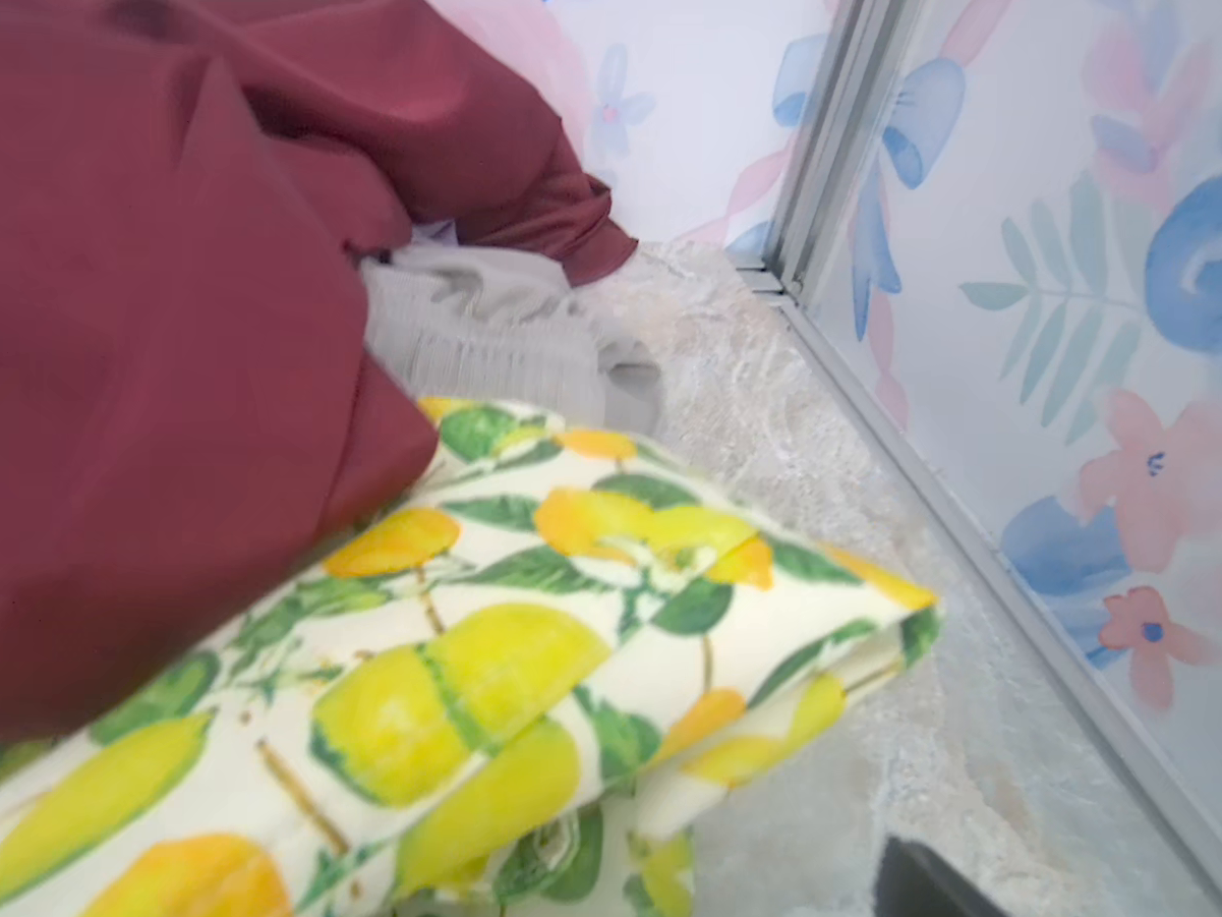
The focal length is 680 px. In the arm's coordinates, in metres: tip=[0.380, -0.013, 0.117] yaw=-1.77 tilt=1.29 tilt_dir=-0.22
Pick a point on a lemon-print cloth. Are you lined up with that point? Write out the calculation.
Lemon-print cloth: at (575, 640)
Where the gripper would land if lowered straight down: (546, 878)
Gap right in the picture ≈ 0.002 m
Gap up in the picture ≈ 0.017 m
Picture right, in the arm's axes = (cos(yaw), sin(yaw)) = (cos(-1.77), sin(-1.77)) = (-0.198, -0.980)
Picture up, in the arm's axes = (-sin(yaw), cos(yaw)) = (0.980, -0.198)
Move = gap right × picture right + gap up × picture up = 0.002 × (-0.198, -0.980) + 0.017 × (0.980, -0.198) = (0.016, -0.005) m
Goal = tip + move = (0.380, -0.013) + (0.016, -0.005) = (0.396, -0.018) m
Distance to move = √(0.016² + (-0.005)²) = 0.017 m
Lined up (within 0.02 m)? 0.017 < 0.02, so yes
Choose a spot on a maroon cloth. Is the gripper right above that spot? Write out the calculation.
Maroon cloth: at (5, 213)
Where the gripper would land if lowered straight down: (546, 878)
Gap right in the picture ≈ -0.111 m
Gap up in the picture ≈ 0.100 m
Picture right, in the arm's axes = (cos(yaw), sin(yaw)) = (cos(-1.77), sin(-1.77)) = (-0.198, -0.980)
Picture up, in the arm's axes = (-sin(yaw), cos(yaw)) = (0.980, -0.198)
Move = gap right × picture right + gap up × picture up = -0.111 × (-0.198, -0.980) + 0.100 × (0.980, -0.198) = (0.120, 0.089) m
Goal = tip + move = (0.380, -0.013) + (0.120, 0.089) = (0.500, 0.076) m
Distance to move = √(0.120² + 0.089²) = 0.149 m
Lined up (within 0.02 m)? 0.149 ≥ 0.02, so no
